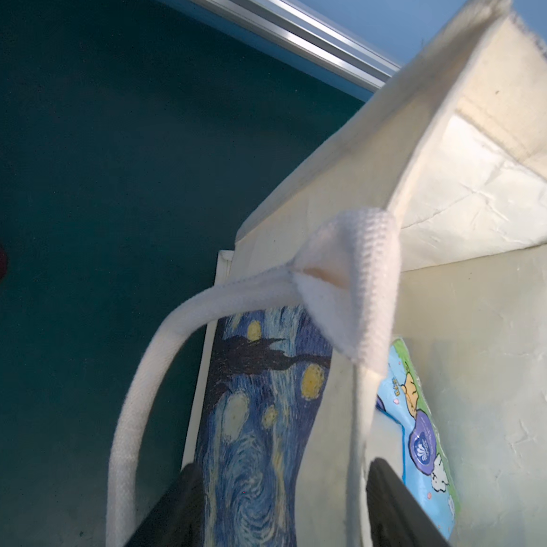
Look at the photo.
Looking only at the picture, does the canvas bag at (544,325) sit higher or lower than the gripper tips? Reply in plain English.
The canvas bag at (544,325) is higher in the picture.

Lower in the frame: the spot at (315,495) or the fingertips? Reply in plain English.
The spot at (315,495) is lower in the frame.

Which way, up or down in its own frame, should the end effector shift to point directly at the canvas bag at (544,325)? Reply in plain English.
In the gripper frame, pointing straight at the canvas bag at (544,325) requires the gripper to move down.

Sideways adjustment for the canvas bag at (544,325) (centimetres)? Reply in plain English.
Relative to the jaws, the side-to-side position of the canvas bag at (544,325) is 16.5 cm to the right.

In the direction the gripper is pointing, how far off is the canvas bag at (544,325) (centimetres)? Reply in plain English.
Along the tool axis, the canvas bag at (544,325) sits beyond the tool tip by 10.7 cm.

